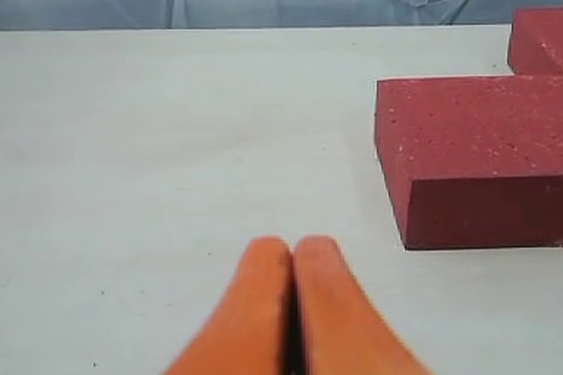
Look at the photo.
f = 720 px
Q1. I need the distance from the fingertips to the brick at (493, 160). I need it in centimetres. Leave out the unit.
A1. 30.5

